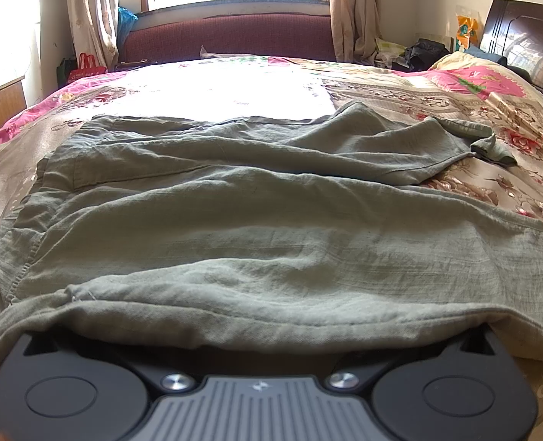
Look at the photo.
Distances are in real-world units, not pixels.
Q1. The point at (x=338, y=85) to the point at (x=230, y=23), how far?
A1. 1.64 meters.

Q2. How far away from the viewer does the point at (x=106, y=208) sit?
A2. 0.17 meters.

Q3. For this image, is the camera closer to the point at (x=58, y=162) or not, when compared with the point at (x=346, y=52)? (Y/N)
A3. Y.

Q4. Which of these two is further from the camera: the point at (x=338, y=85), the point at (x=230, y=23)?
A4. The point at (x=230, y=23).

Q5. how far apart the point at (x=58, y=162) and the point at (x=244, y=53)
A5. 1.95 meters.

